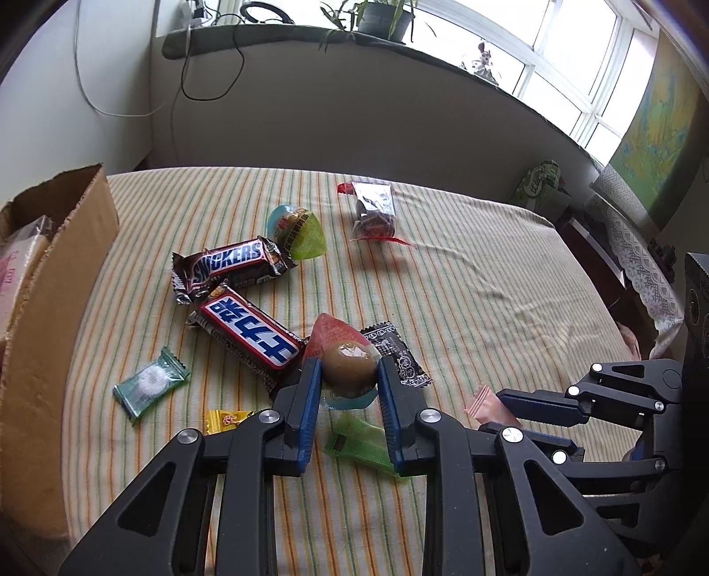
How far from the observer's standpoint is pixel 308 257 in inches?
7.59

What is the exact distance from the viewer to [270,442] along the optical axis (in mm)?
70

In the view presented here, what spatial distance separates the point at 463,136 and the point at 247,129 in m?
0.568

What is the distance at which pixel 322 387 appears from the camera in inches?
4.61

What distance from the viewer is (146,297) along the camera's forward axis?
14.7 cm

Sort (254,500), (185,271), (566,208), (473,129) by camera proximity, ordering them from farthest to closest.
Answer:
1. (566,208)
2. (473,129)
3. (185,271)
4. (254,500)

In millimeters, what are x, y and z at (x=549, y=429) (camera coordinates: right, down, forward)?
(155, 104, 148)

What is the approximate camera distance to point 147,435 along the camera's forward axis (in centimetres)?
9.8

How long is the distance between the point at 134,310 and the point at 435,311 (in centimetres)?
21.5

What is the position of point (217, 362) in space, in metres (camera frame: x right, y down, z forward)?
(-0.074, 0.039, 0.138)

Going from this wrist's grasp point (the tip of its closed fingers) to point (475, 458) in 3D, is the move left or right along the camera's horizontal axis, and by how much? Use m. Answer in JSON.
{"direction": "right", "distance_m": 0.038}

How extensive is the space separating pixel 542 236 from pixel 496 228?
0.107 m

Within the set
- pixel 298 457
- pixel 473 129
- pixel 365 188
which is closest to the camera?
pixel 298 457

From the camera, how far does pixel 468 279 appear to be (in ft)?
0.755

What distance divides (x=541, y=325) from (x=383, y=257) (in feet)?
0.557

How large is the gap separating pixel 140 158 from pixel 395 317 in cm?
69.8

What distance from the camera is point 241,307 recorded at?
0.140 metres

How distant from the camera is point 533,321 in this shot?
21.6 centimetres

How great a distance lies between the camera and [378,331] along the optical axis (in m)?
0.172

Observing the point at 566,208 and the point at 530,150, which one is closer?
the point at 530,150

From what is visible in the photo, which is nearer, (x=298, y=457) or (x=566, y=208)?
(x=298, y=457)

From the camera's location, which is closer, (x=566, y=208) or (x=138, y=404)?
(x=138, y=404)

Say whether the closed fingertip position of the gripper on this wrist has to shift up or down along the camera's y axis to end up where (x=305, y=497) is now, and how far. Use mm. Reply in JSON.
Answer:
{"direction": "down", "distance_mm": 63}

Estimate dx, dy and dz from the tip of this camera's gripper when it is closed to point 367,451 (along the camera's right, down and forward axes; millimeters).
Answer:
(9, 44, -10)

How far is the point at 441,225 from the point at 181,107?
63.8 cm

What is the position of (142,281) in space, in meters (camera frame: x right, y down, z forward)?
(-0.147, -0.009, 0.152)

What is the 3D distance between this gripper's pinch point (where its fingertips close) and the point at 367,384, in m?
0.019
